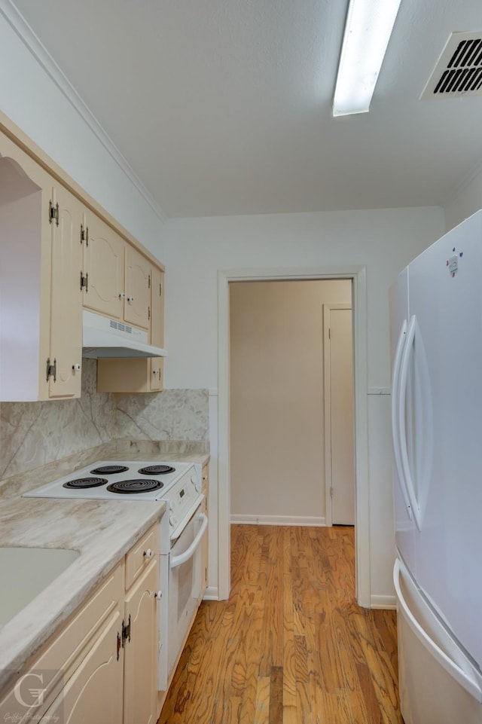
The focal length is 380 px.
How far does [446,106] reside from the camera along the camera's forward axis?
5.09ft

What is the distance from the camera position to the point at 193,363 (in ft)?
8.41

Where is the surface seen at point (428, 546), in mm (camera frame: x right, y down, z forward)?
(593, 582, 1210)

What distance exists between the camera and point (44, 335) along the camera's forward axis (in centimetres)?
129

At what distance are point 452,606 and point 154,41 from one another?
194 cm

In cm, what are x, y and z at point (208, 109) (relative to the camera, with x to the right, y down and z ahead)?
(-13, -104, 158)

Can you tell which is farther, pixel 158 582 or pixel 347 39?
pixel 158 582

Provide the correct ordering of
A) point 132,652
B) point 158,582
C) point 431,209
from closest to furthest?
point 132,652
point 158,582
point 431,209

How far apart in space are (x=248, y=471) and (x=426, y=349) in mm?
2765

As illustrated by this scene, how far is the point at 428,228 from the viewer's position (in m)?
2.45

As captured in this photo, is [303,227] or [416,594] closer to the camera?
[416,594]

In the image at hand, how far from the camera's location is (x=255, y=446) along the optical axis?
12.1 ft

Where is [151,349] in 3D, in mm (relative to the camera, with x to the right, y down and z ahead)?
(-452, -64, 1929)

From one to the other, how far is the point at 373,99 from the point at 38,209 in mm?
1329

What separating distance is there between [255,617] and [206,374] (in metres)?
1.49

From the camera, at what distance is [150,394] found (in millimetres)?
2572

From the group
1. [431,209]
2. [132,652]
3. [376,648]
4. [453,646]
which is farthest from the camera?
[431,209]

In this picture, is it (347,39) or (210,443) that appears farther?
(210,443)

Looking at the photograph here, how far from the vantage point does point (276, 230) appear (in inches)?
101

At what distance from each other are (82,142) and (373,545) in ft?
8.67

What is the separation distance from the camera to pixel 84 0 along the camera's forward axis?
1109 millimetres

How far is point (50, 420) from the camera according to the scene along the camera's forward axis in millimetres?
1816

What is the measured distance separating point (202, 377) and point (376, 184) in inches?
61.1
